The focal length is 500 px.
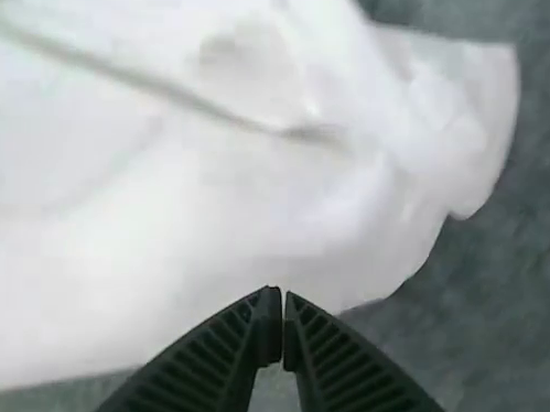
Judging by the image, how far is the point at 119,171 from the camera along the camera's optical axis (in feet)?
0.503

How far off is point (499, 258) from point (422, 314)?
0.034 m

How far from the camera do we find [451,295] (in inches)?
6.62

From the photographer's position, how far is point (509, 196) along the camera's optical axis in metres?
0.167

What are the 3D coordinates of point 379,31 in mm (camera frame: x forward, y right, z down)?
(160, 34, -56)

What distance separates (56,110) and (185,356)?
0.312 ft

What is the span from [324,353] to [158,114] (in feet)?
0.293

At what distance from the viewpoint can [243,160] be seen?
0.503 ft

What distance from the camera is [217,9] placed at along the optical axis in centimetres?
15.7

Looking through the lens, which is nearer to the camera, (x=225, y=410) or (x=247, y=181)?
(x=225, y=410)

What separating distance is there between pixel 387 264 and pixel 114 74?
0.105m

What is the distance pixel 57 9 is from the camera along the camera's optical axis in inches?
6.18

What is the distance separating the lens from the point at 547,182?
168mm

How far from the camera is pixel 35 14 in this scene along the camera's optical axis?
0.157 metres

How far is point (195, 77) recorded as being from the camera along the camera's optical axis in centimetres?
15.2

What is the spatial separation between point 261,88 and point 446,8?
6.9cm

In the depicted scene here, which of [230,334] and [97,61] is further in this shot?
[97,61]

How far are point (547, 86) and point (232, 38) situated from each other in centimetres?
10.8

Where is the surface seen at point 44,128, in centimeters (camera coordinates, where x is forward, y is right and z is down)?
(15.9, -7.0, -2.3)

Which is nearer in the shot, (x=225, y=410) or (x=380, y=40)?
(x=225, y=410)

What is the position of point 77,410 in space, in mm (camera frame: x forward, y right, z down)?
(165, -64, 66)
